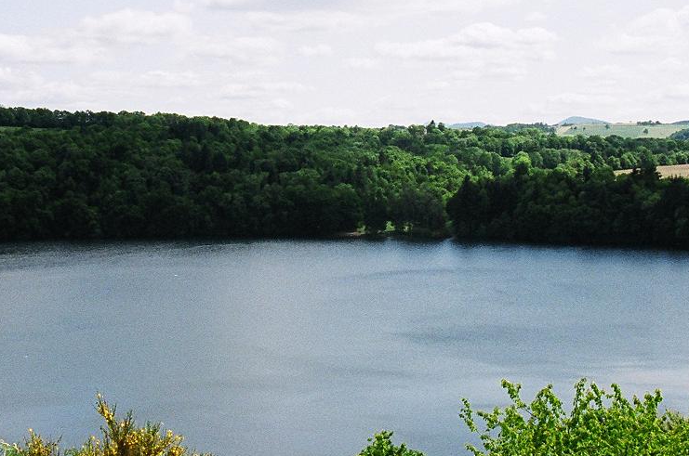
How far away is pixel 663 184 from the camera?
258 ft

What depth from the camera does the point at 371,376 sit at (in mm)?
37658

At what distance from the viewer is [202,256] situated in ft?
252

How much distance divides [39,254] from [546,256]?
3929 cm

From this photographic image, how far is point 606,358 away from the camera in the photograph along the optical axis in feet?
133

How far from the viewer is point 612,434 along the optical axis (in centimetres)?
843

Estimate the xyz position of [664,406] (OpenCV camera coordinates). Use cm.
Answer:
(1030, 573, 3161)

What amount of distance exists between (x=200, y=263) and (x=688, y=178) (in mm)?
39283

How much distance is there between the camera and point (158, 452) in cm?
845

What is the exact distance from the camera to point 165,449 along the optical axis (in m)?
8.51

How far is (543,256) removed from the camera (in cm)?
7463

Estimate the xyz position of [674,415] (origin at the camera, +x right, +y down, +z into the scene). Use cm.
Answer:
(558, 316, 1659)

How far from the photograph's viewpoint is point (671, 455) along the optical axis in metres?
8.07

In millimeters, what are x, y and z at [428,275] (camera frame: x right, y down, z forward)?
(5664, 3149, 66206)
